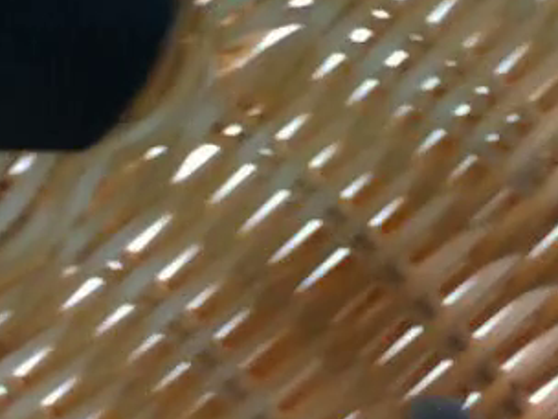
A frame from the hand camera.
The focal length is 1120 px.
**Question:** Could you tell me how far apart the surface at (68,175) and the surface at (41,52) really are? Use cm. Answer in JSON.
**Answer:** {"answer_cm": 2.9}

**Question:** Guess how far the surface at (153,70) is from the lens. Use cm. Answer in JSON.
**Answer:** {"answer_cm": 13.4}

**Question:** Which is further into the scene, the surface at (41,52) or the surface at (68,175)? Answer in JSON.
**Answer:** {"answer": "surface at (68,175)"}

**Question:** Estimate the distance between the camera and the surface at (2,98). Use cm. Answer in JSON.
**Answer:** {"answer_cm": 11.6}

